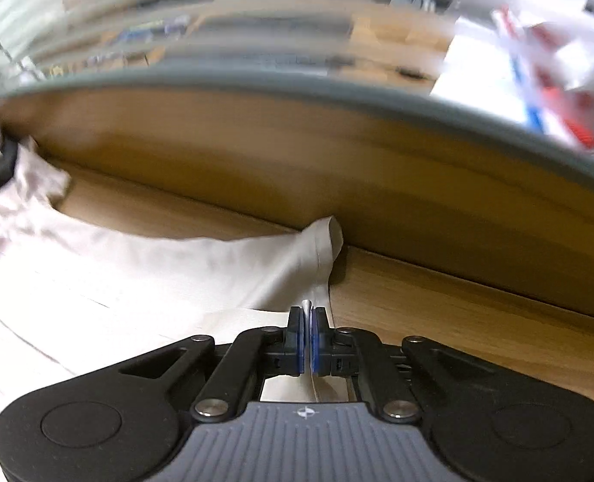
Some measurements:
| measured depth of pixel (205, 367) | 3.0 in |
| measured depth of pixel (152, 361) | 2.8 in |
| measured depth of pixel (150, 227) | 9.9 in |
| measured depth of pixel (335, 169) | 6.4 in |
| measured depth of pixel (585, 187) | 3.9 in |
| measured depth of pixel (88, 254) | 9.5 in |
